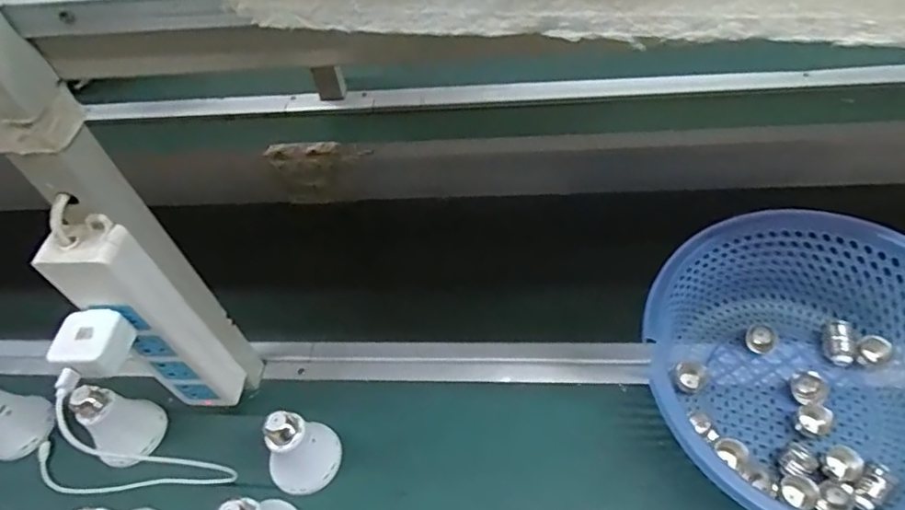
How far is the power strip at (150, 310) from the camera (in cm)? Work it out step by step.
Endpoints: (50, 233), (238, 402)
Physical size ≈ 20.4 cm
Size in pixels = √((238 − 50)² + (402 − 233)²) = 253 px
Focal length ≈ 570 px
Depth = focal length × physical size ÷ size in pixels = 570 × 20.4 ÷ 253 = 46.0 cm
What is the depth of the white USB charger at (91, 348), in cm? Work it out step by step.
Endpoints: (51, 343), (133, 343)
Physical size ≈ 5.8 cm
Size in pixels = 133 − 51 = 82 px
Depth = focal length × physical size ÷ size in pixels = 570 × 5.8 ÷ 82 = 40.3 cm
